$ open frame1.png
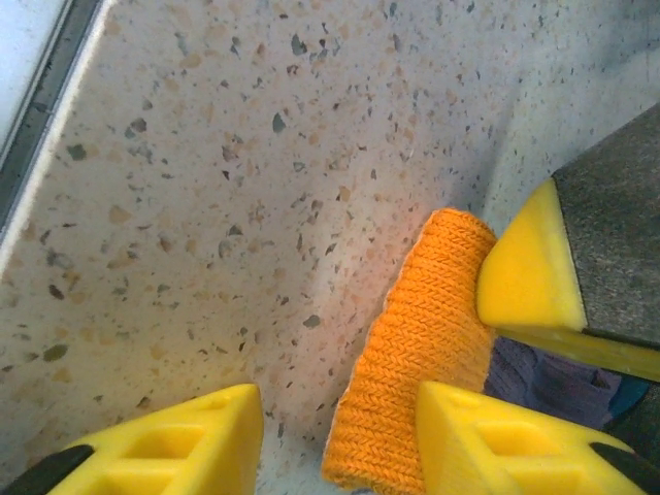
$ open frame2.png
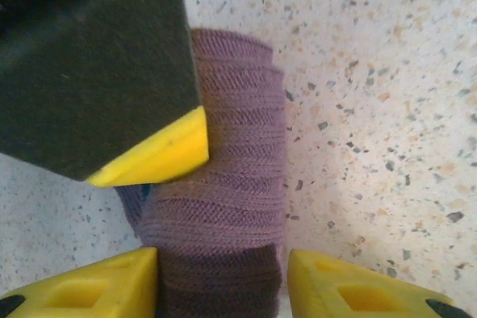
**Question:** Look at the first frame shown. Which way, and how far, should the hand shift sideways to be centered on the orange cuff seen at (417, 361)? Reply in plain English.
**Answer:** 0.021 meters right.

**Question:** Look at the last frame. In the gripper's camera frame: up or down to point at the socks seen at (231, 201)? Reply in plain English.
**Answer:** Shift up, then it points at the socks seen at (231, 201).

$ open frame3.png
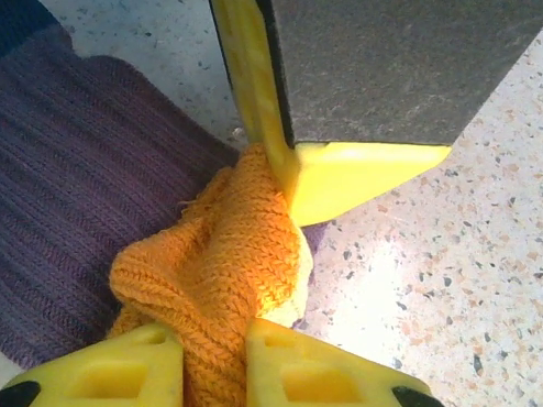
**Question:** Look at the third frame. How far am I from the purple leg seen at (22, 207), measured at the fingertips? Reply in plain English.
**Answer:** 0.068 meters from the fingertips.

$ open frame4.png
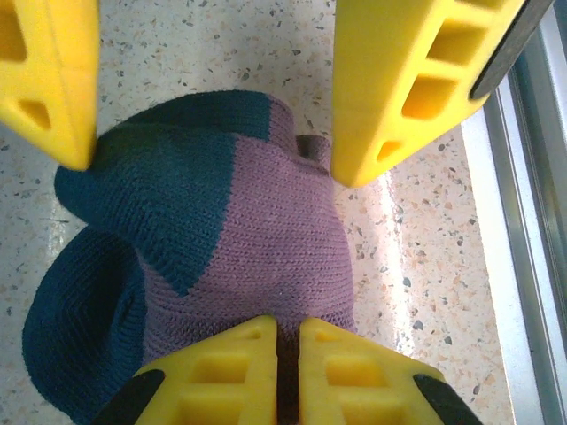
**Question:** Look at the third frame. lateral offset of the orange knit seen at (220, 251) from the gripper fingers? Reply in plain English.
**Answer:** Around 0.001 meters right.

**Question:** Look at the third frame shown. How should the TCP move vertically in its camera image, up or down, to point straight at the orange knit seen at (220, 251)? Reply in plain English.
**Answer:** It's up.

